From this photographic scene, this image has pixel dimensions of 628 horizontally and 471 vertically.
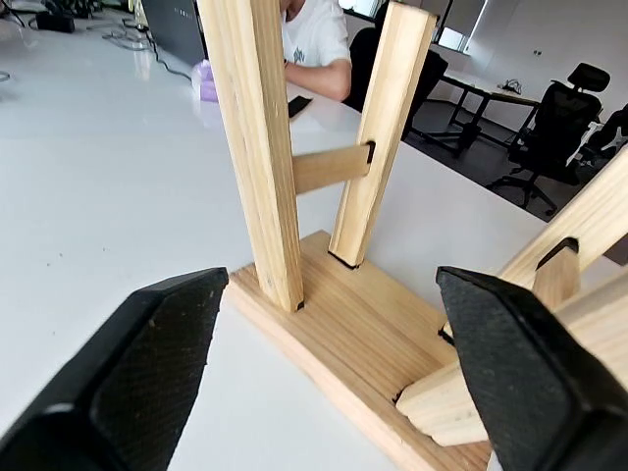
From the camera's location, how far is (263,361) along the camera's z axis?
0.768 ft

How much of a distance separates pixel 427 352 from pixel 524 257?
0.109 metres

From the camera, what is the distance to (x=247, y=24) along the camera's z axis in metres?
0.127

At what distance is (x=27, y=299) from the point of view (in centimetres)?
22.2

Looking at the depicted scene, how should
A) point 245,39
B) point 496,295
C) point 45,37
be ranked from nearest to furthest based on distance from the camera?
point 496,295 < point 245,39 < point 45,37

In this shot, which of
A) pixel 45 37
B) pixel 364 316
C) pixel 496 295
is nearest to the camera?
pixel 496 295

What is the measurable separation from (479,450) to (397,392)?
62 mm

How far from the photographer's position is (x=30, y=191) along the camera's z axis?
30.7 cm

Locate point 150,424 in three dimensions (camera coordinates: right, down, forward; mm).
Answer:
(-35, 34, 60)

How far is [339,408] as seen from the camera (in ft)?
0.730

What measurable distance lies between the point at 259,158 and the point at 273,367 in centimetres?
15.7

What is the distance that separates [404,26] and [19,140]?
1.534 ft

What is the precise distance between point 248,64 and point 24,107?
1.699ft

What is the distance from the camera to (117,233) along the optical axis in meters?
0.296

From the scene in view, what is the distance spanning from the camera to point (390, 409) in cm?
20.6

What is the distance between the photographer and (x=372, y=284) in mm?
300

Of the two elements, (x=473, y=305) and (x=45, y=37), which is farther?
(x=45, y=37)

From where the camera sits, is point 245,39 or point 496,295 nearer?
point 496,295

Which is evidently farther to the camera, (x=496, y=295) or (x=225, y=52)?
(x=225, y=52)

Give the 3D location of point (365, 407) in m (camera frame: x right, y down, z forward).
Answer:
(0.028, 0.105, 0.205)

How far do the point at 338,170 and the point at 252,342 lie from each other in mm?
154

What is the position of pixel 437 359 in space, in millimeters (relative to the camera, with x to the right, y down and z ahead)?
(94, 87, 249)

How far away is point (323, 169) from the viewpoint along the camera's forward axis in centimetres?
20.9
